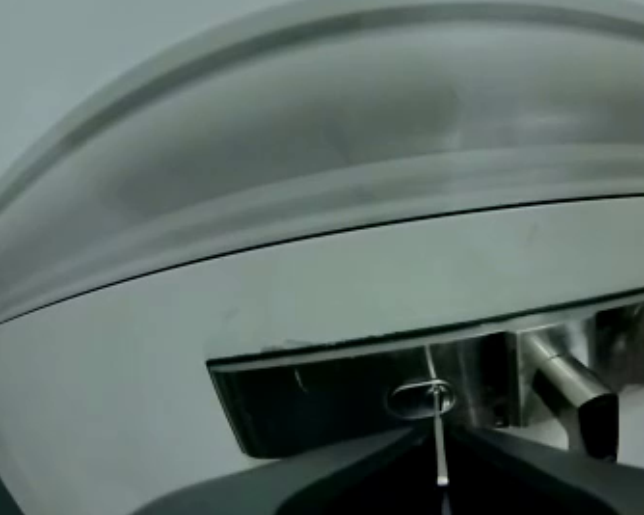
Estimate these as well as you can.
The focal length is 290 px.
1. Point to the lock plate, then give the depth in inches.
[317, 392], 6.3 inches
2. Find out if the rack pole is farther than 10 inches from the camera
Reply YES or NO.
Not in this picture.
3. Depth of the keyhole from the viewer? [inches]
Around 5.6 inches.
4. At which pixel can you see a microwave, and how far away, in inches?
Not in the image.
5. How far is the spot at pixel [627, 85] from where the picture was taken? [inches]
Around 3.3 inches.
